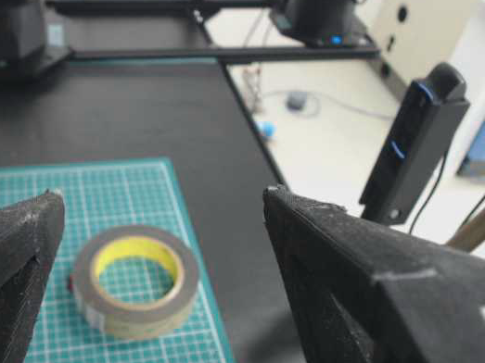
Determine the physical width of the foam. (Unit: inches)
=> 4.6 inches
